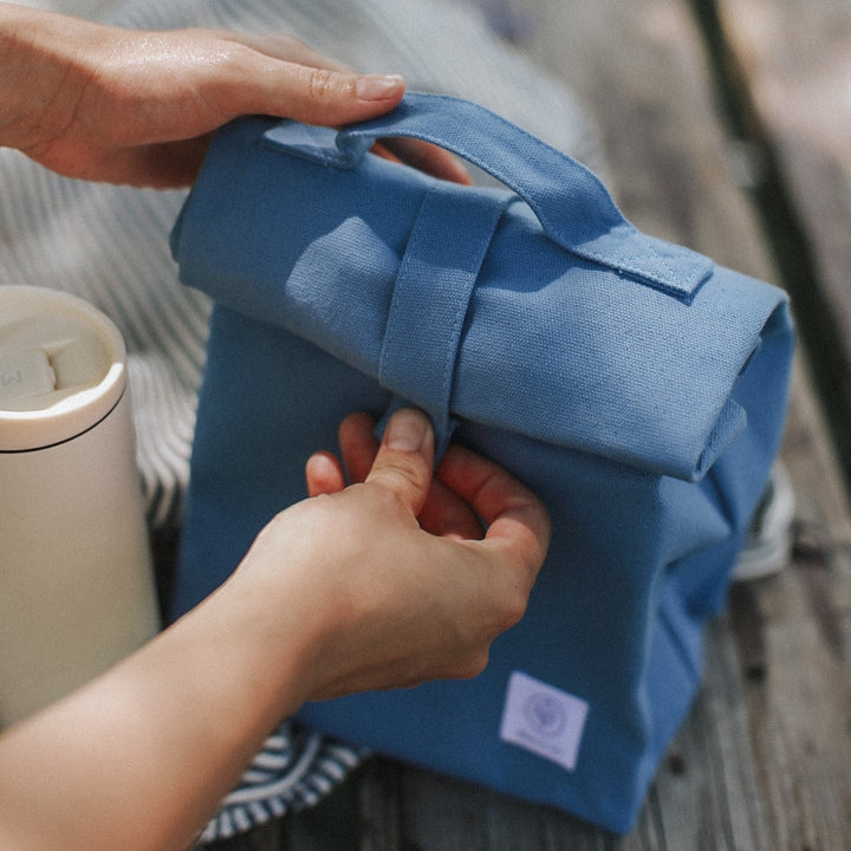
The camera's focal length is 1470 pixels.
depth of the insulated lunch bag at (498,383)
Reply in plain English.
Along the camera's viewing axis, the insulated lunch bag at (498,383) is 51.3 centimeters out.
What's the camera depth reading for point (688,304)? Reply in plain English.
Judging by eye, point (688,304) is 51.4 centimeters from the camera.
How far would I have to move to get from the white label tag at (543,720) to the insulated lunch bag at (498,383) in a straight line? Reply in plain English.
Taking depth into account, the white label tag at (543,720) and the insulated lunch bag at (498,383) are 17.5 centimeters apart.
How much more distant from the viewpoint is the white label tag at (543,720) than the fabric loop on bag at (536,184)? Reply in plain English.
The white label tag at (543,720) is farther from the camera than the fabric loop on bag at (536,184) by 10.1 centimeters.
